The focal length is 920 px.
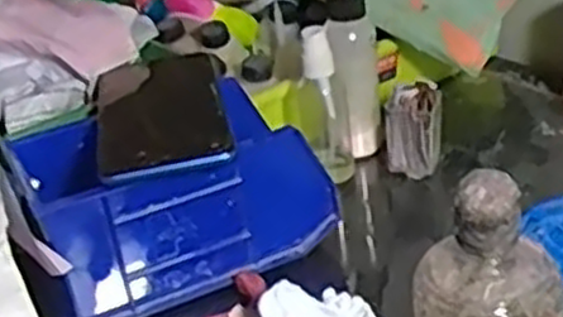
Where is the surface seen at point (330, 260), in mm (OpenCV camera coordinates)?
(31, 64, 577)

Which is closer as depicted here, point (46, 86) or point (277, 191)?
point (277, 191)

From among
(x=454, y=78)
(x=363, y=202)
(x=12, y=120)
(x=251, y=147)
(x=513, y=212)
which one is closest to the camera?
(x=513, y=212)

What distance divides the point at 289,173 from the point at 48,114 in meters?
0.178

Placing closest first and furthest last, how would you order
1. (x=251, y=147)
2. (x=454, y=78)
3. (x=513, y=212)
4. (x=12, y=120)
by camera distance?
(x=513, y=212) → (x=251, y=147) → (x=12, y=120) → (x=454, y=78)

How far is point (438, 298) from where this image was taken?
45.3 cm

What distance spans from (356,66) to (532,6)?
0.702 feet

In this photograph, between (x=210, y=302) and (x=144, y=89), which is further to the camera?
(x=144, y=89)

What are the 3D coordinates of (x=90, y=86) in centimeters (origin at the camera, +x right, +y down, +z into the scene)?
(-12.4, -4.7, 61.1)

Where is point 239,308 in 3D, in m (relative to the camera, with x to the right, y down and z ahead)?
(-0.023, 0.082, 0.505)

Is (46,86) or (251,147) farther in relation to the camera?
(46,86)

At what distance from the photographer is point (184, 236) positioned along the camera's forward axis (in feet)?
1.731

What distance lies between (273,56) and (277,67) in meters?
0.016

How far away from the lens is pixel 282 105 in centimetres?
65.0

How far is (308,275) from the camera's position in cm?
56.8

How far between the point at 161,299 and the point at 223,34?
9.16 inches

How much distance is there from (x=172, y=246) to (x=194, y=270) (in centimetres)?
2.2

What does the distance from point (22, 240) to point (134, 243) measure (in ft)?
0.296

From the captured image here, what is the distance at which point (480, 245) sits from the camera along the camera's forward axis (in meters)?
0.428

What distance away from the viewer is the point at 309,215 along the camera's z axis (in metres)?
0.554

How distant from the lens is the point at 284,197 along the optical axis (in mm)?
541

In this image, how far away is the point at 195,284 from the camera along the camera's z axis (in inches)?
21.34

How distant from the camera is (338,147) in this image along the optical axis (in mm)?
636
